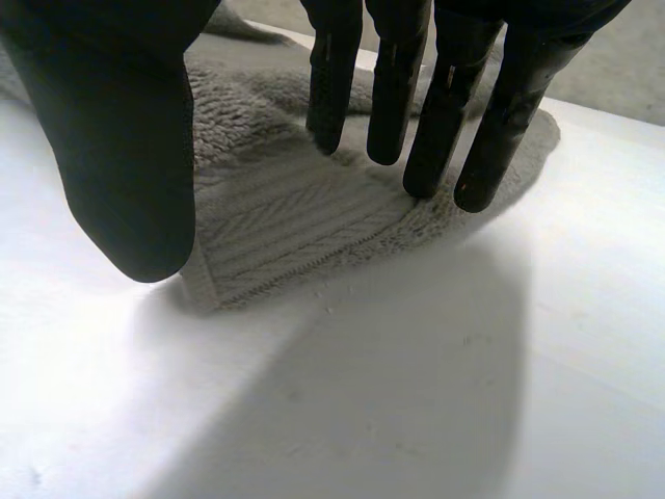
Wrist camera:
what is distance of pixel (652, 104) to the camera approximately 50.6 centimetres
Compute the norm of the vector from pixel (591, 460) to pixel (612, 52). approximately 57.6 centimetres
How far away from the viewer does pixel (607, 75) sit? approximately 51.6 centimetres
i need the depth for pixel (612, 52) approximately 50.5 centimetres
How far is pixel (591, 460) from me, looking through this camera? approximately 10.1 centimetres
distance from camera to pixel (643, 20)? approximately 47.9 centimetres
